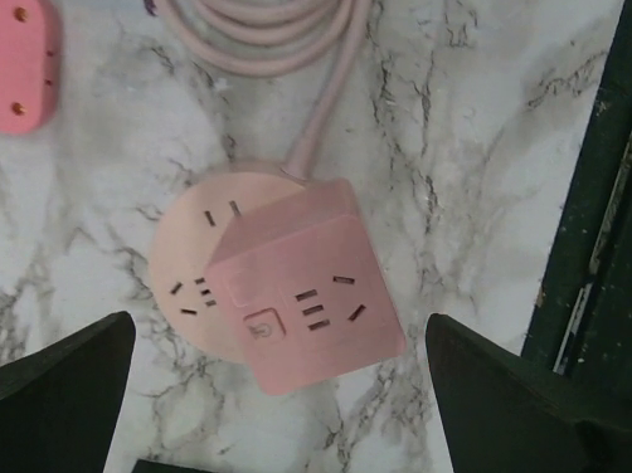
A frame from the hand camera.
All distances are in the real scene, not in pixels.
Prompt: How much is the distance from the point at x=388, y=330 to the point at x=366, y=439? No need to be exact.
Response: Approximately 0.15 m

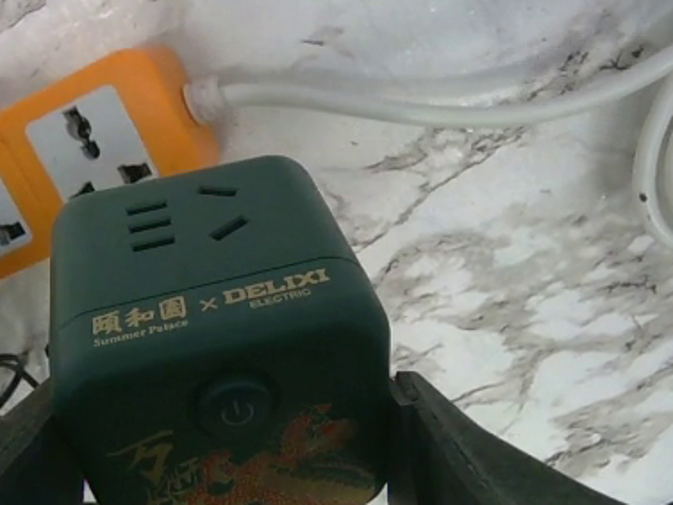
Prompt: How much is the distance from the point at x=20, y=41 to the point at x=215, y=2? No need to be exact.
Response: Approximately 0.07 m

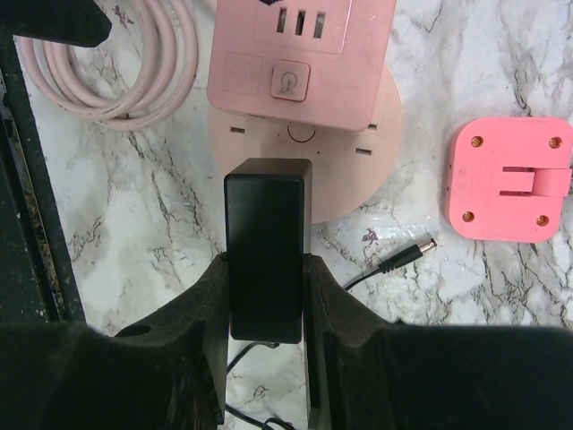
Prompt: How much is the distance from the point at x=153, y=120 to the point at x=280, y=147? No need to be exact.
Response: Approximately 0.09 m

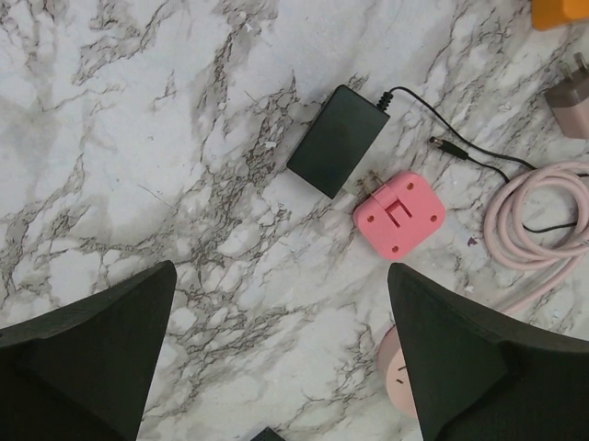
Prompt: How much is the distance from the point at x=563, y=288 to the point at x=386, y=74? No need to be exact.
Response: Approximately 0.26 m

